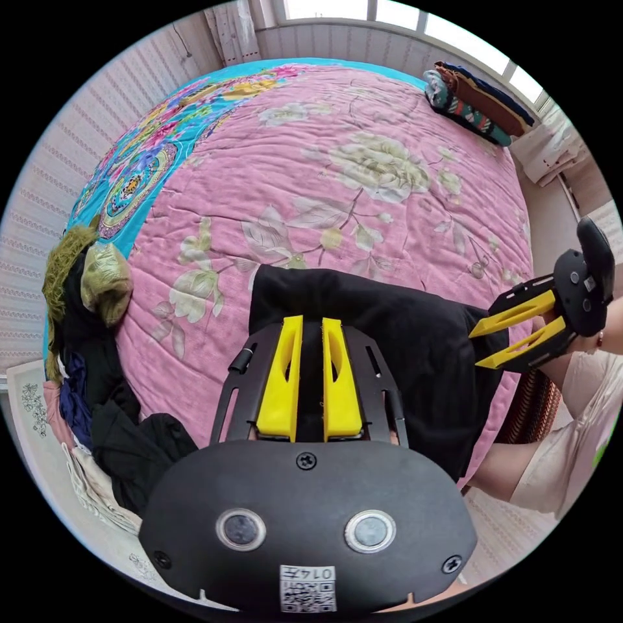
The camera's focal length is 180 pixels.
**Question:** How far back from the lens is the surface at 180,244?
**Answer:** About 24.8 cm.

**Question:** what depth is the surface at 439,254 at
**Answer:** About 24.0 cm.

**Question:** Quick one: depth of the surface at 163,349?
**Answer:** About 23.7 cm.

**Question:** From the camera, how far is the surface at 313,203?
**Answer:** About 25.4 cm.

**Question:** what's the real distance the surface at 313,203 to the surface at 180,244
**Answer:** About 23.4 cm.

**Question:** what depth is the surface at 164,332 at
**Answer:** About 23.8 cm.

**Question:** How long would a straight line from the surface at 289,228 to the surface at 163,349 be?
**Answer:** About 28.2 cm.

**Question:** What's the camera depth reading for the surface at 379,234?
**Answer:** About 25.1 cm.

